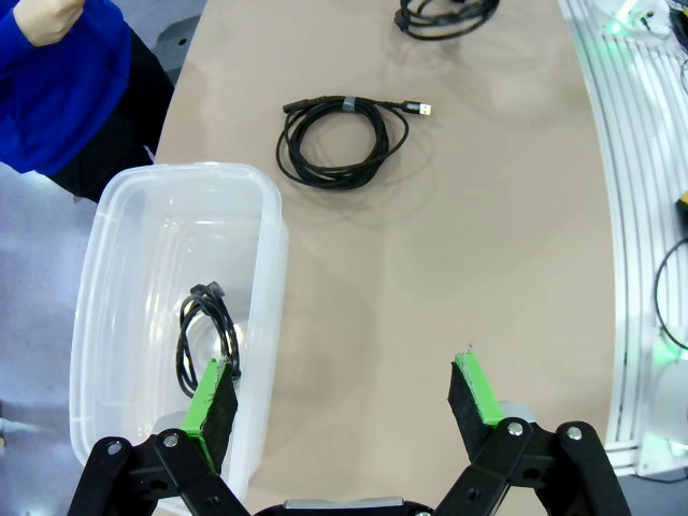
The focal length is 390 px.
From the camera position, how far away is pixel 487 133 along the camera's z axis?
0.42 metres

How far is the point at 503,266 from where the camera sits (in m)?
0.39

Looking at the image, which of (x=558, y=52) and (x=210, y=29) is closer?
(x=558, y=52)

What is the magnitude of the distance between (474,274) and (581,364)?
159 millimetres

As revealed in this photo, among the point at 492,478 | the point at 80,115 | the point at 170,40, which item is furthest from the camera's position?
the point at 170,40

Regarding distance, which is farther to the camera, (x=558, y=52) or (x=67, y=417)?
(x=67, y=417)

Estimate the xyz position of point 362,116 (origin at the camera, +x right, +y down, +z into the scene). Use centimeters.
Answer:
(2.4, -18.2, 45.3)

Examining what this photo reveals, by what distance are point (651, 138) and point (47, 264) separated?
7.734 ft

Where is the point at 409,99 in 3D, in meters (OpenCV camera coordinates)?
(0.081, -0.205, 0.448)

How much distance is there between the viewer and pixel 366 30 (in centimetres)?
48.0

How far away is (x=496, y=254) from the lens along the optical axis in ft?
1.30

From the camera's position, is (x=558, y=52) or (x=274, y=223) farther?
(x=558, y=52)

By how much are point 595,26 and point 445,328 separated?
725 millimetres

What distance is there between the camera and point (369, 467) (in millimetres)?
377

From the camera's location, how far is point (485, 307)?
0.39 metres

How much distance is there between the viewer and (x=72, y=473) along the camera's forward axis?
137.7 centimetres

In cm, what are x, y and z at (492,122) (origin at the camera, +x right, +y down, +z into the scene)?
(18.0, -17.3, 42.5)

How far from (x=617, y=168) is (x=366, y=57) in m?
0.45

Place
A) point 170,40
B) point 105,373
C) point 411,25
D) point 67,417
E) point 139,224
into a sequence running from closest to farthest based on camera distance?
1. point 105,373
2. point 139,224
3. point 411,25
4. point 170,40
5. point 67,417

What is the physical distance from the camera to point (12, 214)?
5.710 ft

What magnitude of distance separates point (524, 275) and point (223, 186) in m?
0.33

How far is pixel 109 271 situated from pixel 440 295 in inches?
14.29

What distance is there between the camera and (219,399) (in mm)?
120
